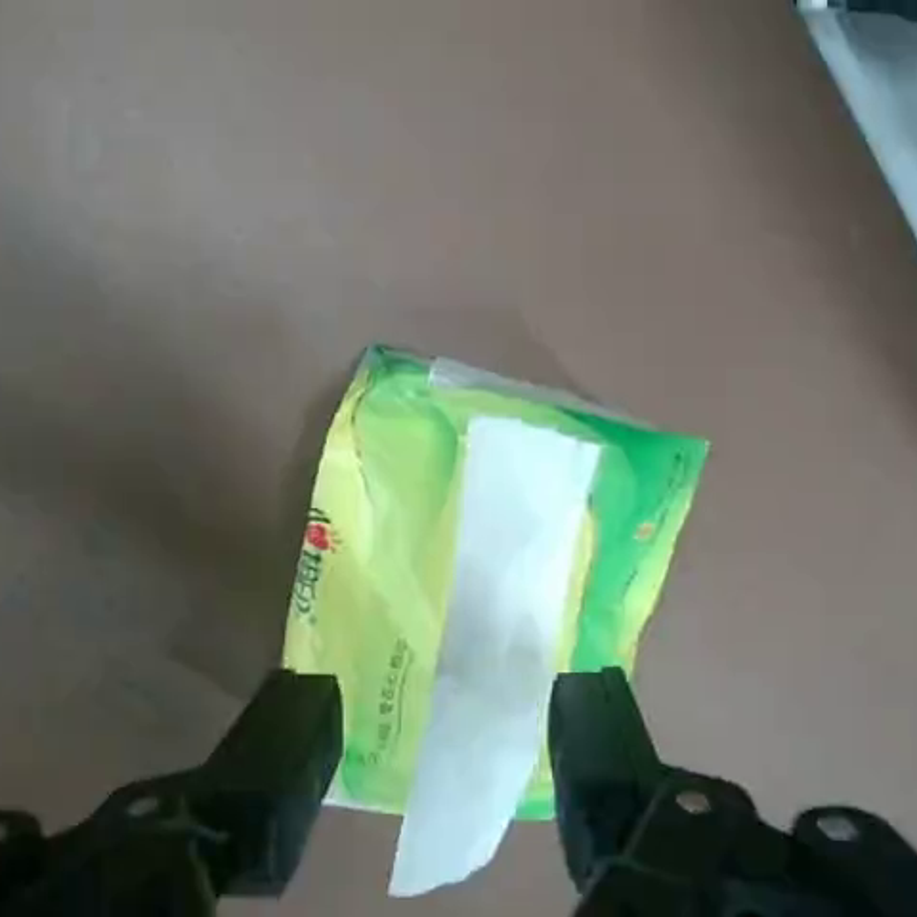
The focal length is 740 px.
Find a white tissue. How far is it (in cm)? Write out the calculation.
Location: (526, 478)
Opposite edges: (459, 879), (535, 429)
Size in the image = sqrt((535 - 459)^2 + (879 - 429)^2) = 456 px
Physical size ≈ 11.3 cm
Depth = focal length * physical size / size in the image = 740 * 11.3 / 456 = 18.3 cm
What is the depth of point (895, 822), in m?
0.383
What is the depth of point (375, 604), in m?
0.203
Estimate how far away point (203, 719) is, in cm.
24.1
